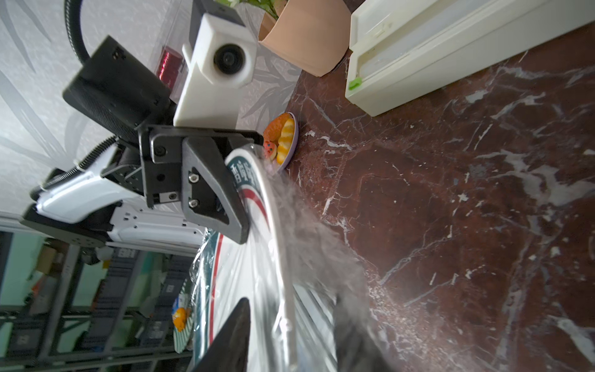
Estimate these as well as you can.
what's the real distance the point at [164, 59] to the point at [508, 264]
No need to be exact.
72 cm
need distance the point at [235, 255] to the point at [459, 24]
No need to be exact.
32 cm
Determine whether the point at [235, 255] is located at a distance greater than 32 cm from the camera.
no
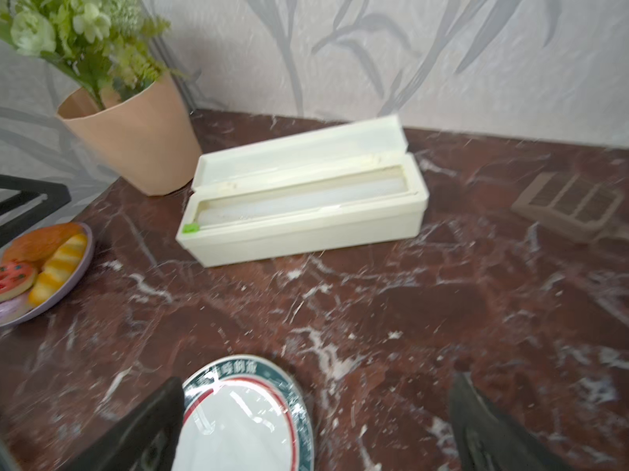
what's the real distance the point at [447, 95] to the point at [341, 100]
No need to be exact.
21 cm
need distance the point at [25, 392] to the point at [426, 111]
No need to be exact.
78 cm
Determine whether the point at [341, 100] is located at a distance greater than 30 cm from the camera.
yes
